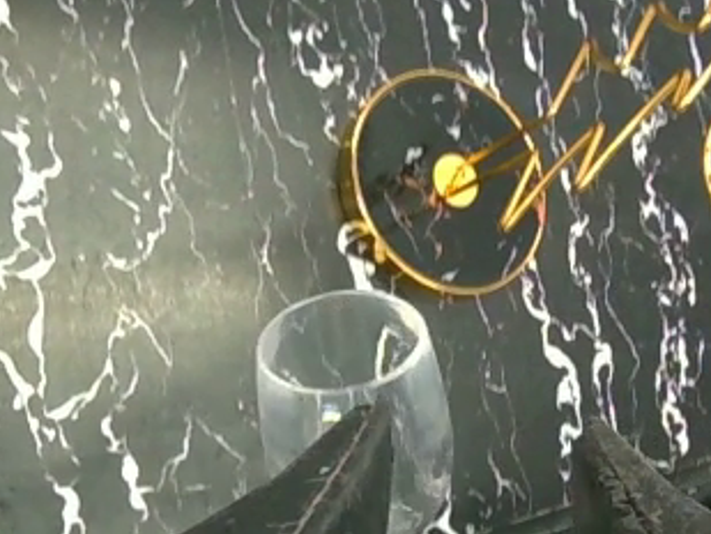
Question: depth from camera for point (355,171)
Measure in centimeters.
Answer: It's roughly 57.8 cm from the lens.

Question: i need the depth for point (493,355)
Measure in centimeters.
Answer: It's 62.2 cm away.

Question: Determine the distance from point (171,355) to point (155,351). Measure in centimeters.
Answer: Just about 0.9 cm.

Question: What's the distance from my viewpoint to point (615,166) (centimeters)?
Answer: 71.5 cm from the camera.

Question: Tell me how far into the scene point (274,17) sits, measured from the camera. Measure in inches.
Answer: The camera is 23.5 in from point (274,17).

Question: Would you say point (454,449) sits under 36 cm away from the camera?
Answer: Nope

